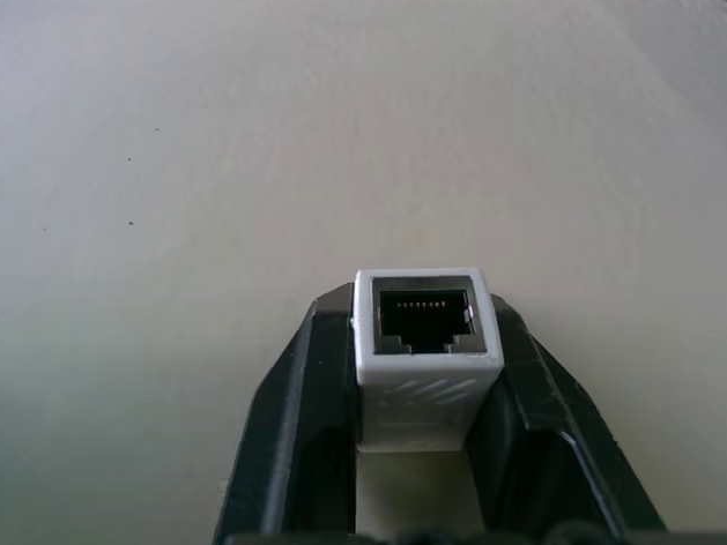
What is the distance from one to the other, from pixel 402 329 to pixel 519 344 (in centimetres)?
1.9

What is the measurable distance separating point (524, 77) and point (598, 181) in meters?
0.052

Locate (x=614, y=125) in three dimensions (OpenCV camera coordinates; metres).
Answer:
(0.078, -0.046, 0.141)

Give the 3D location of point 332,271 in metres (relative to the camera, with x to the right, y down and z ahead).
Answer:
(-0.008, 0.000, 0.113)

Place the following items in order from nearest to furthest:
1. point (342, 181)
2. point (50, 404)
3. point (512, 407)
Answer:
point (512, 407)
point (50, 404)
point (342, 181)

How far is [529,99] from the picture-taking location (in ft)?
0.489

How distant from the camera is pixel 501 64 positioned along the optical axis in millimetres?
161

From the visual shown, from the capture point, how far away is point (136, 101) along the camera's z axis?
0.158 metres

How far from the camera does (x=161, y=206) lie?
12.9 centimetres

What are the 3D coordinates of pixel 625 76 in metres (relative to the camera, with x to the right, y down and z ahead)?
(0.090, -0.068, 0.155)

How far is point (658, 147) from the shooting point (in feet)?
0.442

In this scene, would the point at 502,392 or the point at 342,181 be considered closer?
the point at 502,392

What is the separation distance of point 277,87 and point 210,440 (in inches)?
4.70

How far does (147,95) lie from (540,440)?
0.541 feet

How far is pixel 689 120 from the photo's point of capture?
141 mm

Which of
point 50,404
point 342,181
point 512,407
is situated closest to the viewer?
point 512,407

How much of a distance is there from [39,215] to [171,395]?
74 mm

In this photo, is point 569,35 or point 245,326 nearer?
point 245,326

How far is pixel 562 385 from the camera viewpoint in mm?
63

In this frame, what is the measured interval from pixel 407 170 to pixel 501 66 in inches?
2.44

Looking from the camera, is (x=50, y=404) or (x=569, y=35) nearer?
(x=50, y=404)

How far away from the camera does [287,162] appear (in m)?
0.137

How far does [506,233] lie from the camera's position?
11.7cm
